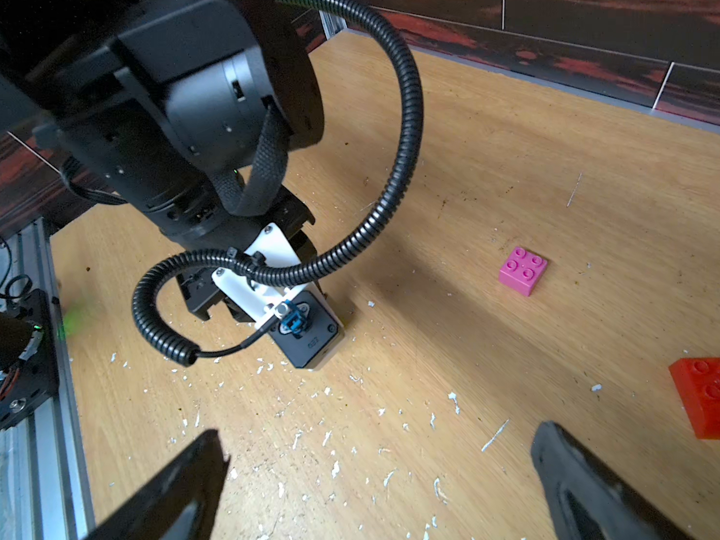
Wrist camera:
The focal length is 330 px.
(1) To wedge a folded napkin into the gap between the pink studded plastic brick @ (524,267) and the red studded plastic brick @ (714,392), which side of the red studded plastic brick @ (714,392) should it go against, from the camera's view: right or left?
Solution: left
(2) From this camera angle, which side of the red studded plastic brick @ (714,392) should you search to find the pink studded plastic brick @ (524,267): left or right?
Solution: left
